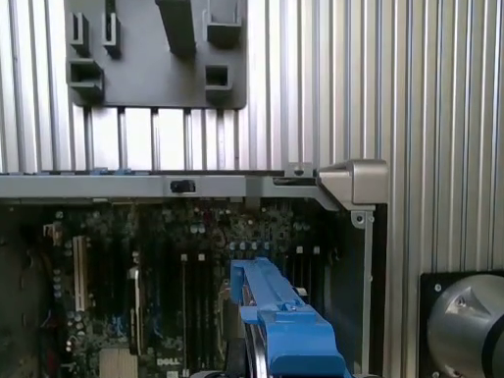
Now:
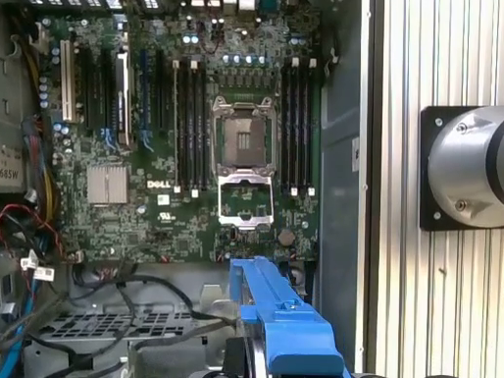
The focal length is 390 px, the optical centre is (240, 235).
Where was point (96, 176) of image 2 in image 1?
[108, 357]
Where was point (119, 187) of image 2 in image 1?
[130, 367]
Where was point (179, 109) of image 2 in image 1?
[187, 293]
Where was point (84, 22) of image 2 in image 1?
[96, 213]
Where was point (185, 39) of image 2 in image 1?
[193, 229]
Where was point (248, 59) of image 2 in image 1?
[254, 245]
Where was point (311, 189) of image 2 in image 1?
hidden
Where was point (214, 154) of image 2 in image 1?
[220, 332]
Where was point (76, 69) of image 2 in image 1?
[88, 259]
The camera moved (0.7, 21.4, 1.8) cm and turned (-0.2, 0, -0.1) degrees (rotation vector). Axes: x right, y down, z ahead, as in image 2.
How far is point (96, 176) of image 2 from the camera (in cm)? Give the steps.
Same point in image 1: (108, 357)
Lens distortion: small
Corrected for the turn = (108, 357) rotated by (0.2, 0, 0.1) degrees = (108, 355)
Parallax in y = 355 - 176 = 179 px
Pixels from centre = 355 - 235 = 120 px
Depth = (focal length * move down - pixels from centre * move ahead) / parallax = (390 * 21.4 - 120 * 1.8) / 179 = (8346 - 216) / 179 = 8130 / 179 = 45.4 cm
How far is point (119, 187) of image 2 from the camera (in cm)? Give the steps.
Same point in image 1: (130, 367)
Lens distortion: small
Corrected for the turn = (130, 367) rotated by (0.2, 0, 0.1) degrees = (130, 365)
Parallax in y = 365 - 187 = 178 px
Pixels from centre = 365 - 235 = 130 px
Depth = (focal length * move down - pixels from centre * move ahead) / parallax = (390 * 21.4 - 130 * 1.8) / 178 = (8346 - 234) / 178 = 8112 / 178 = 45.6 cm
